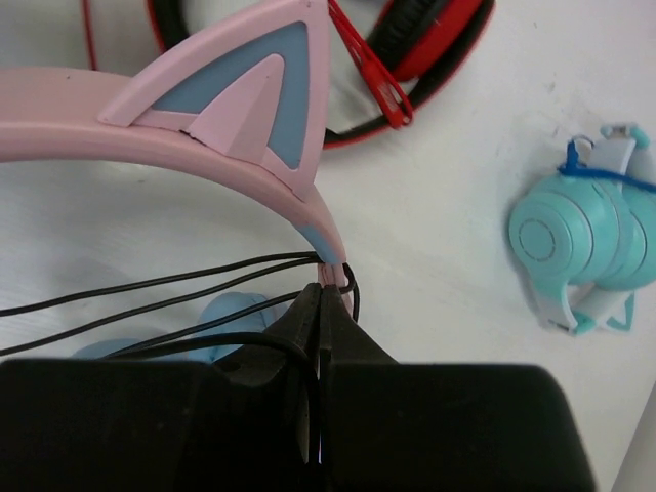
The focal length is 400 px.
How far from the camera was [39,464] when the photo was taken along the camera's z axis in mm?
29

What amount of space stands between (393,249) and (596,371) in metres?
0.268

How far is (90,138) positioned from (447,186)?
10.52 inches

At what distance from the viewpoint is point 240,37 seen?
88mm

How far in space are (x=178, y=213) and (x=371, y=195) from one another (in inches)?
5.12

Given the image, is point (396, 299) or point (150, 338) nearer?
point (150, 338)

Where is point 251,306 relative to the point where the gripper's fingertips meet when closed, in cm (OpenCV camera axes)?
(-5.0, 2.3, 11.5)

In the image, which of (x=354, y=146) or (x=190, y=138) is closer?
(x=190, y=138)

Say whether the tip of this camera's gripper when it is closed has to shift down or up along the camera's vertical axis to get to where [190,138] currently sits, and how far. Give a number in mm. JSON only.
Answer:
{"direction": "up", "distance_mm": 44}

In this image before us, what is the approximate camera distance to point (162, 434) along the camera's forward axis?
0.099 ft

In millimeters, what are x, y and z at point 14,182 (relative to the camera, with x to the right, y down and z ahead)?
(-174, -33, 215)

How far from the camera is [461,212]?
1.044 ft

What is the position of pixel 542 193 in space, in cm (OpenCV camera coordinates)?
(15.2, -3.7, 29.5)

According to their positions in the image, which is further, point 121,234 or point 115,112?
point 121,234

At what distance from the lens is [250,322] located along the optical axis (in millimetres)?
268

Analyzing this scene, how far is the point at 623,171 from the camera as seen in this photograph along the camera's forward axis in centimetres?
29.5

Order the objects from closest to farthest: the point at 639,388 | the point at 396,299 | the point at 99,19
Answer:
the point at 99,19 < the point at 396,299 < the point at 639,388

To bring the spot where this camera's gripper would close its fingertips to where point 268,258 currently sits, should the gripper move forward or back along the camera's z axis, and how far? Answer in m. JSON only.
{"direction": "forward", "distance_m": 0.119}

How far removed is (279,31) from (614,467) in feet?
1.775

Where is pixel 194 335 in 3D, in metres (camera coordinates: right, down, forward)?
(-0.092, 0.059, 0.257)

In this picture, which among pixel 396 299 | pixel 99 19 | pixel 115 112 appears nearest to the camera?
pixel 115 112

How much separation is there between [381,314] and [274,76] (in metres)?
0.232

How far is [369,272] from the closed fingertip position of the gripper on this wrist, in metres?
0.150

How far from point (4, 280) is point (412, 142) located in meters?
0.268

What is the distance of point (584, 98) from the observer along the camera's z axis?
349mm

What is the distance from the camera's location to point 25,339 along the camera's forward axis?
22.5 centimetres

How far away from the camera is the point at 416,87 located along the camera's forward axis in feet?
0.779
